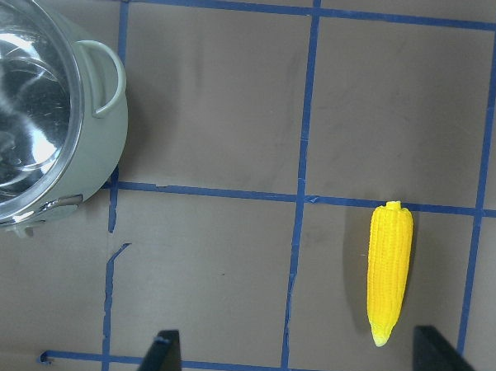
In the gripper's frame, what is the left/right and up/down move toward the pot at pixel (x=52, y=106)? left: 26.3 centimeters / up: 13.5 centimeters
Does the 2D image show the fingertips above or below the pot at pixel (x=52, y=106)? below
